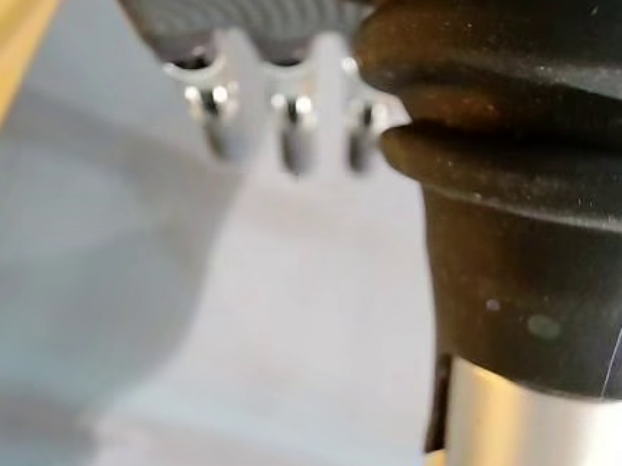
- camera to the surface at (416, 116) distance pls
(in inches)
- About 3.0 inches
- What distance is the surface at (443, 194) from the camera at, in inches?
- About 3.0 inches
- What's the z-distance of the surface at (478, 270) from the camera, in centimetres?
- About 7.7 centimetres
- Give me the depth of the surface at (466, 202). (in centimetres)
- About 7.3 centimetres
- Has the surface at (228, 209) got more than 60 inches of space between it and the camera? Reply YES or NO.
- NO
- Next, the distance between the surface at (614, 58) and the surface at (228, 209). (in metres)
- About 0.722 metres
